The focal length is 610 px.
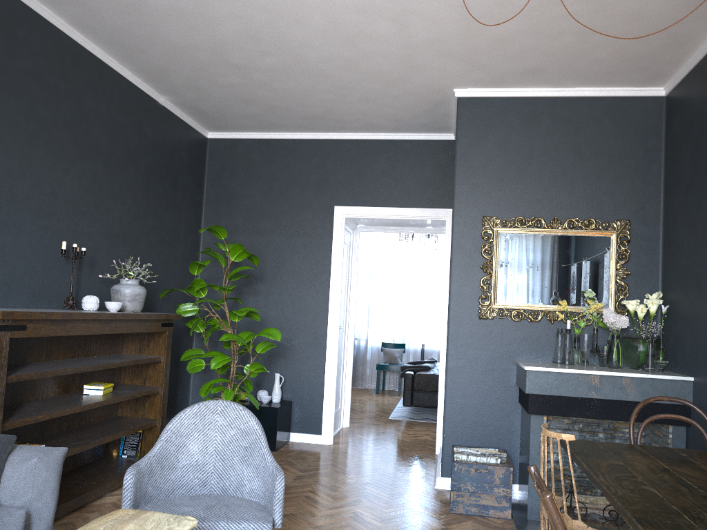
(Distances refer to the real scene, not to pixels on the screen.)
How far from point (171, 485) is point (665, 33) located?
12.0ft

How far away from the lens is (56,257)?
13.0 ft

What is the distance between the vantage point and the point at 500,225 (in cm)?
456

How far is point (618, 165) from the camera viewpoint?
176 inches

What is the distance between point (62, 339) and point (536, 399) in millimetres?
3080

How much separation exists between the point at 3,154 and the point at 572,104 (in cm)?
382

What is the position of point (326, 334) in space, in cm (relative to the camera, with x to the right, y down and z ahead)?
(-26, 57, 589)

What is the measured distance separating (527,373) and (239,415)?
1.97 metres

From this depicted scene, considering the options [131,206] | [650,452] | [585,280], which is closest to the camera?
[650,452]

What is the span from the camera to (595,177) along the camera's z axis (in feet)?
14.8

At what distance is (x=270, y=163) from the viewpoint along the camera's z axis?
610cm

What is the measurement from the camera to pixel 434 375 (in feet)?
24.7

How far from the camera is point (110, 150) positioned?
4.51 m

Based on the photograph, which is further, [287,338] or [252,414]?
[287,338]

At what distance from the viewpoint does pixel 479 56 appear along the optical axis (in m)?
4.07

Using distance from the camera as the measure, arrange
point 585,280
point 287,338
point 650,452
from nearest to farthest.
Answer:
point 650,452 → point 585,280 → point 287,338

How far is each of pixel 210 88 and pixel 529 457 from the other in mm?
3662

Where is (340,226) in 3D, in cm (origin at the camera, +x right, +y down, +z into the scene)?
(-12, -46, 591)

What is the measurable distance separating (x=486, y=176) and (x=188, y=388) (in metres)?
3.52

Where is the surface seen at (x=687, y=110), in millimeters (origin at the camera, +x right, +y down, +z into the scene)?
(2195, -1079, 4026)

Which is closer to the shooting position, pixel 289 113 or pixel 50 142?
pixel 50 142

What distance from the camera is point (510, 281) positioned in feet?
14.8

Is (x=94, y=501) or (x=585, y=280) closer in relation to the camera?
(x=94, y=501)
